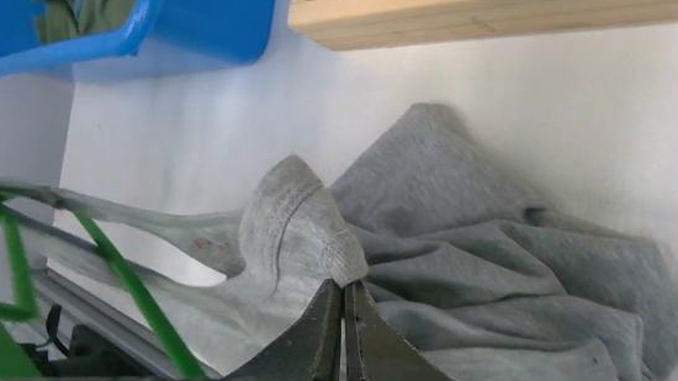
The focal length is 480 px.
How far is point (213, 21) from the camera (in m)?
0.358
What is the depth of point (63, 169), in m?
0.647
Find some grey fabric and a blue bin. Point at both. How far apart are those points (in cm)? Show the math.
Grey fabric: at (510, 292), depth ≈ 23.4 cm
Blue bin: at (204, 8), depth ≈ 34.6 cm
Offset across the image ≈ 26.4 cm
Depth offset = 34.6 - 23.4 = 11.2 cm
Straight-line distance = √(offset across the image² + depth offset²) = √(26.4² + 11.2²) = 28.7 cm
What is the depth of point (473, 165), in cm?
26.7
